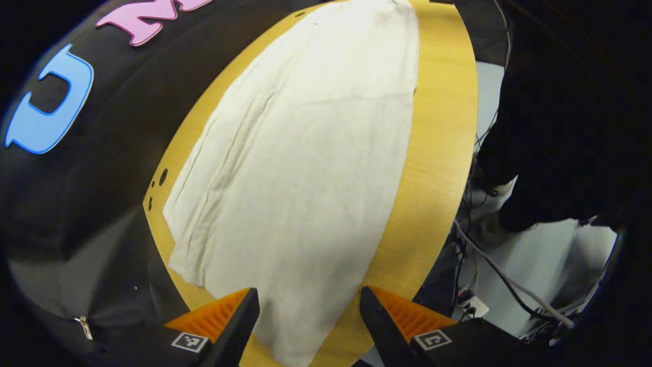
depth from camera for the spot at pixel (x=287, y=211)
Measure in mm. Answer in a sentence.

I'd say 211 millimetres.

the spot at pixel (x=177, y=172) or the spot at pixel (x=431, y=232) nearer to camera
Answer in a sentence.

The spot at pixel (x=431, y=232) is closer.

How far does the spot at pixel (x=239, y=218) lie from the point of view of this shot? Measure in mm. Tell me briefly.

Estimated at 239 millimetres.

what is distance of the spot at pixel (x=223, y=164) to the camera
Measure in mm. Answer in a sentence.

The spot at pixel (x=223, y=164) sits about 305 millimetres away.

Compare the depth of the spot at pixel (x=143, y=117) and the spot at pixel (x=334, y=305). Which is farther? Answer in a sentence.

The spot at pixel (x=143, y=117) is deeper.

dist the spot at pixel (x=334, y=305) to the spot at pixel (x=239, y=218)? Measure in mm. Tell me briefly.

Straight line: 160 millimetres.

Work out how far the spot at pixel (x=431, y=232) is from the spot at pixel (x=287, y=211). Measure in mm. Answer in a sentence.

They're about 139 millimetres apart.

